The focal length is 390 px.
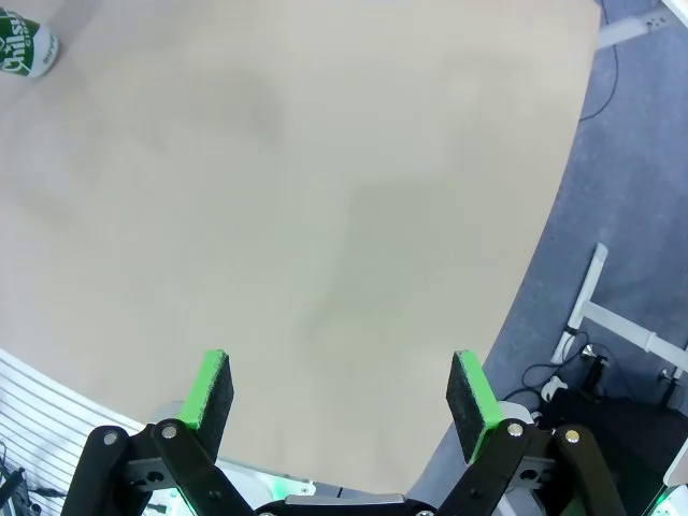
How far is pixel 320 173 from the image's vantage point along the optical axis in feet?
1.02

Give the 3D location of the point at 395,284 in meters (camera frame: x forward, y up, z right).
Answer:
(0.336, -0.016, 0.043)

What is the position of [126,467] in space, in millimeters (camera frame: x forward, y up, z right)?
(80, -52, -56)

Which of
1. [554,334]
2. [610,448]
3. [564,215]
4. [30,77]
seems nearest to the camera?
[30,77]

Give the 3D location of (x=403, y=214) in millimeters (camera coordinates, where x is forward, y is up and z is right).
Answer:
(325, 43, 49)

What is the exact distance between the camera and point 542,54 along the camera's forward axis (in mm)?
306

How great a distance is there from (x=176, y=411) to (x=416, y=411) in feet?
0.77

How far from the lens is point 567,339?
1333 mm

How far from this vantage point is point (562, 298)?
131.5cm

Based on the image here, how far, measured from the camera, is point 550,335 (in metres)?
1.34

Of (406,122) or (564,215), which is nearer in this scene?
(406,122)

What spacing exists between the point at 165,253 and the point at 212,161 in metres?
0.09

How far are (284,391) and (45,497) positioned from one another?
639 mm

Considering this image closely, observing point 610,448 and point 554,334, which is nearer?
point 610,448

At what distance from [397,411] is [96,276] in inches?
12.30

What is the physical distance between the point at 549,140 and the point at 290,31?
0.26 meters

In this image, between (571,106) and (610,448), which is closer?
(571,106)

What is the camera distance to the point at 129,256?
1.007 ft

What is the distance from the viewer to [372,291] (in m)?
0.34

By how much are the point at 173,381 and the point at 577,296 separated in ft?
4.74

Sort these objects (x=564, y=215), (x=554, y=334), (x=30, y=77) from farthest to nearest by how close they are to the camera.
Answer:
1. (x=554, y=334)
2. (x=564, y=215)
3. (x=30, y=77)

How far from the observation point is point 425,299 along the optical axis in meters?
0.34

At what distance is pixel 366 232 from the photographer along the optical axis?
325 millimetres
